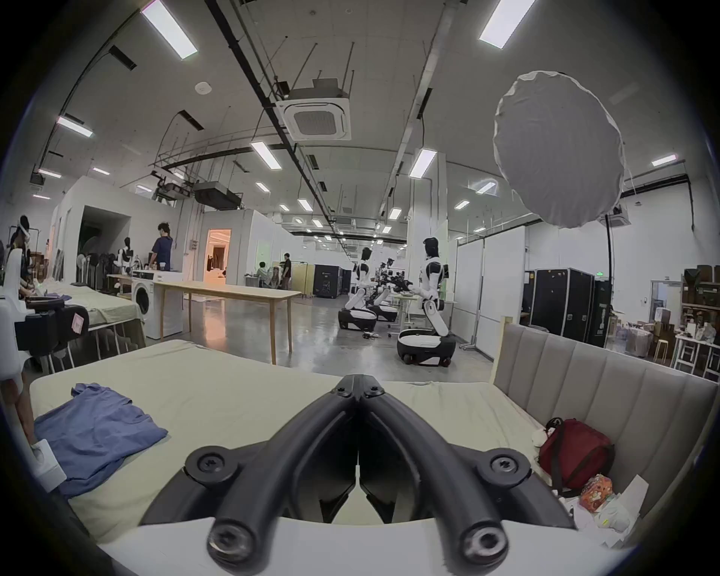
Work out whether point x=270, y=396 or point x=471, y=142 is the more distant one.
Point x=471, y=142
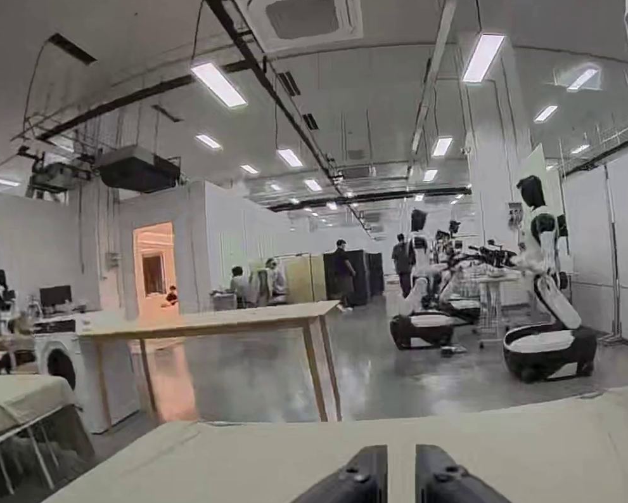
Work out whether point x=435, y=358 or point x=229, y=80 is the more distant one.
Point x=229, y=80
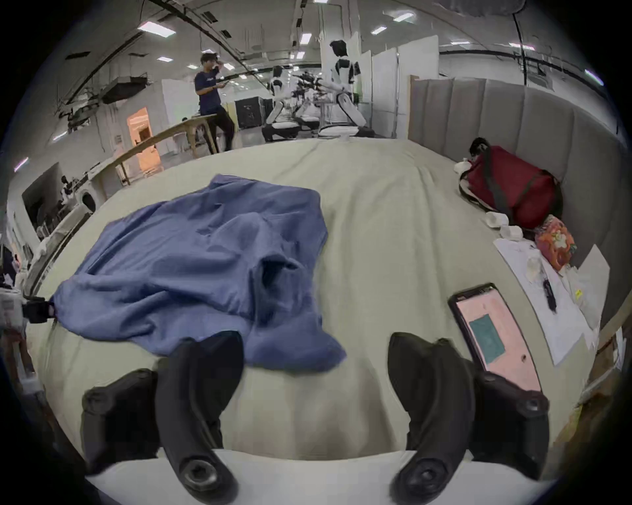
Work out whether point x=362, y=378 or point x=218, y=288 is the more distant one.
Point x=218, y=288
